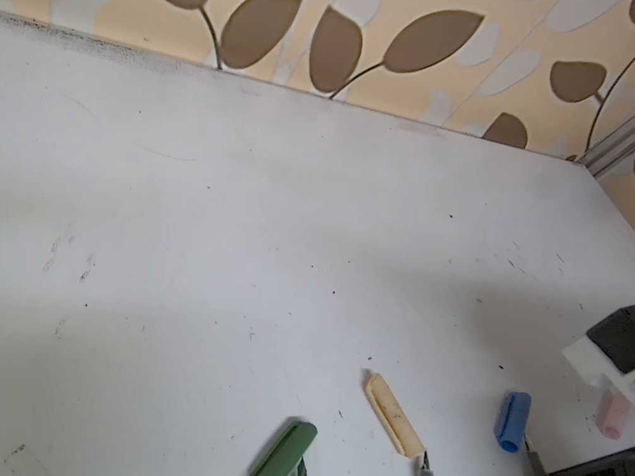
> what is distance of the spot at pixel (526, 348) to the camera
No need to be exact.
about 0.47 m
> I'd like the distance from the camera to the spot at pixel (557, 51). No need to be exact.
about 0.68 m
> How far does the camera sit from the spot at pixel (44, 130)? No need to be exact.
about 0.31 m
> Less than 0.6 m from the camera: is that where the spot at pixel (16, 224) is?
yes
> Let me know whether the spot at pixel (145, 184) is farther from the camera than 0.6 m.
no
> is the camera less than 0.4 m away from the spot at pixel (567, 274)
no
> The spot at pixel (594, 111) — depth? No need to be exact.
about 0.80 m
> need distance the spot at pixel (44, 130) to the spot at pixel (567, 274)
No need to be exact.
about 0.60 m
